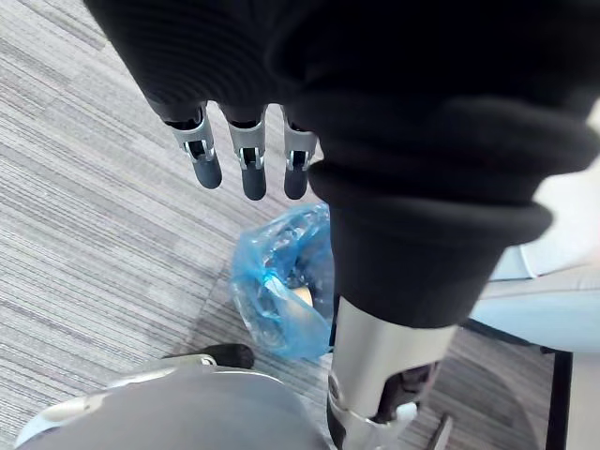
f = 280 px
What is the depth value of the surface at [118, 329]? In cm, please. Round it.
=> It's roughly 48 centimeters from the lens.
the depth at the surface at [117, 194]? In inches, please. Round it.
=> Depth: 21 inches.
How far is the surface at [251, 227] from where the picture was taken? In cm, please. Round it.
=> The camera is 60 centimeters from the surface at [251, 227].
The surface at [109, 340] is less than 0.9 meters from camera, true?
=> yes
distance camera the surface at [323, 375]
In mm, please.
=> The depth is 595 millimeters.
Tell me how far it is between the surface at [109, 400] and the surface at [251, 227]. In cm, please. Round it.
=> Approximately 48 centimeters.
